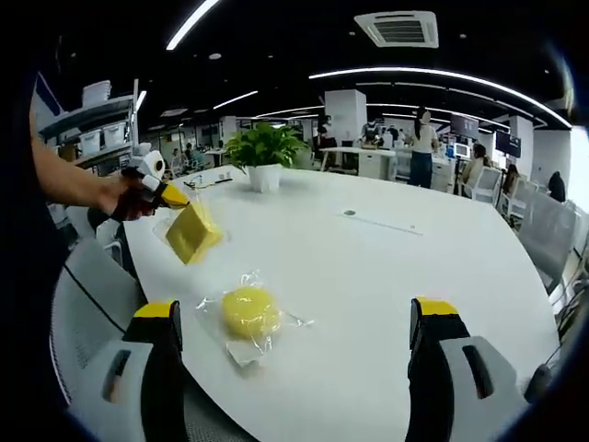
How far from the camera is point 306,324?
0.827 feet

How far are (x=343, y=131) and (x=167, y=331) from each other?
18.449ft

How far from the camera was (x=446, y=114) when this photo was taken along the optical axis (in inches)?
161.77

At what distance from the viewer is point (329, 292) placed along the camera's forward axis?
0.311 meters

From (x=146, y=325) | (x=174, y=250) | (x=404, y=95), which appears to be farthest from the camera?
(x=404, y=95)

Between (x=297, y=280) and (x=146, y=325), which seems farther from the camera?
(x=297, y=280)

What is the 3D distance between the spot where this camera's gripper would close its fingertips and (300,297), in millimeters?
192

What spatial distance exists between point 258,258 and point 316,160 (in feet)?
15.166

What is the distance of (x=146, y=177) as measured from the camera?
0.866 ft

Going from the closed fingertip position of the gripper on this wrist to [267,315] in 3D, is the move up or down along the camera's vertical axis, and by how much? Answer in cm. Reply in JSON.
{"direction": "down", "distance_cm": 7.1}

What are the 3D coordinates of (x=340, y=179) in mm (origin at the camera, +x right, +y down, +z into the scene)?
(257, -225, 1100)

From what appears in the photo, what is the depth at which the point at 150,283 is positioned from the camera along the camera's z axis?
12.52 inches

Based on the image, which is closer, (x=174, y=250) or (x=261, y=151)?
(x=174, y=250)

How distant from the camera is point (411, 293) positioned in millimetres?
279

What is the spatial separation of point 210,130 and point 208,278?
21.474 ft

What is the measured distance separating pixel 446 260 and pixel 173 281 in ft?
1.994

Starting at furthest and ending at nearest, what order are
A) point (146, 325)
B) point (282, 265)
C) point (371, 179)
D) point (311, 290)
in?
point (371, 179) → point (282, 265) → point (311, 290) → point (146, 325)

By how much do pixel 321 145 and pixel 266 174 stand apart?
4.073m

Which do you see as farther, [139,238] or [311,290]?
[139,238]

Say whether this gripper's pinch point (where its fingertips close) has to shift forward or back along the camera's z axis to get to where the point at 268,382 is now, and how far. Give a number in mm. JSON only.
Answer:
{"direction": "forward", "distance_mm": 38}

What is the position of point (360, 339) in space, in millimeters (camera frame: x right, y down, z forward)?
(88, 167, 218)

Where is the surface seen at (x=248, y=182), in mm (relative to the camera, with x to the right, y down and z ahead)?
(-284, -206, 1112)

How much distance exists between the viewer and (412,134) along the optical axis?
213.7cm

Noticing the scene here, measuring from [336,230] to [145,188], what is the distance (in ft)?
1.515

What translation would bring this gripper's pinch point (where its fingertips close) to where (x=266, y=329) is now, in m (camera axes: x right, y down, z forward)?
(-0.049, 0.088, 0.090)

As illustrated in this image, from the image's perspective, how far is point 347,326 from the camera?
24.1 cm

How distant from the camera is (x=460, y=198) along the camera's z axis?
2.440 ft
